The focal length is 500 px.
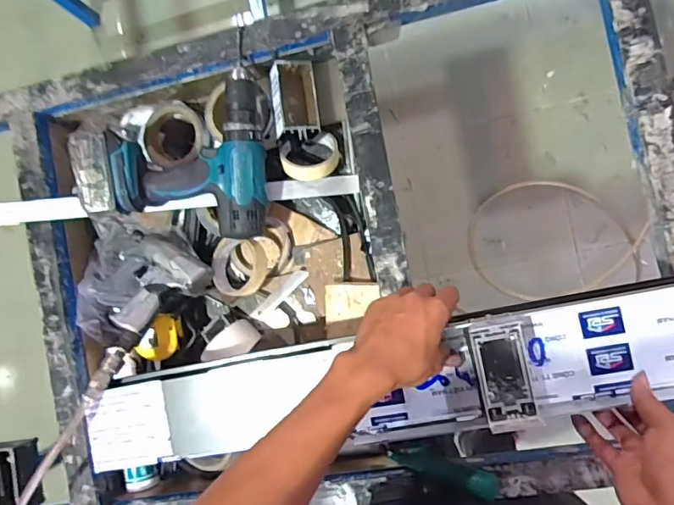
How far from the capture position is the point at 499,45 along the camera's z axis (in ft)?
4.48

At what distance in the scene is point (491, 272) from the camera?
4.483 ft

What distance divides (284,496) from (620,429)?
1.235 feet

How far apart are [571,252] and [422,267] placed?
0.39 m

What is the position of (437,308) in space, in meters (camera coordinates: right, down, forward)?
(0.101, 0.057, 0.502)

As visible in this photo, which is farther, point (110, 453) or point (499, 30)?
point (499, 30)

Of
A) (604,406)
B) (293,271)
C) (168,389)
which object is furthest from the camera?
(293,271)

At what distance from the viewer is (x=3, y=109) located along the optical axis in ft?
2.46

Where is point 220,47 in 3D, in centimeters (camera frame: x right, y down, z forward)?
(-16.1, -28.5, 69.3)

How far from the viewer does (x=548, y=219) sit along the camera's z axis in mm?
1345

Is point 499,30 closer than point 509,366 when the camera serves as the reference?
No

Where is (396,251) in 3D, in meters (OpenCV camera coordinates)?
(0.075, -0.002, 0.634)

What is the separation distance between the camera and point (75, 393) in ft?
2.32

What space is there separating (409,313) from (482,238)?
37.55 inches

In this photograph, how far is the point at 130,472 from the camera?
728 millimetres

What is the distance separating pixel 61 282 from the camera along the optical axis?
2.379 ft

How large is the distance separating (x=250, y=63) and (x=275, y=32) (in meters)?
0.06

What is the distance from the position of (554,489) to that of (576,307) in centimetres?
22.6

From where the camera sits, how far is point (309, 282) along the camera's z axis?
729 millimetres

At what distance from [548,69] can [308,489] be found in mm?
1300

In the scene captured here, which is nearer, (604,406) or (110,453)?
(604,406)

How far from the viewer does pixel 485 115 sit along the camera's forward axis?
1378mm

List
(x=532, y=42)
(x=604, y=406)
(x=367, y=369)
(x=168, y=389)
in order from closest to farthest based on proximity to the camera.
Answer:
(x=367, y=369)
(x=604, y=406)
(x=168, y=389)
(x=532, y=42)
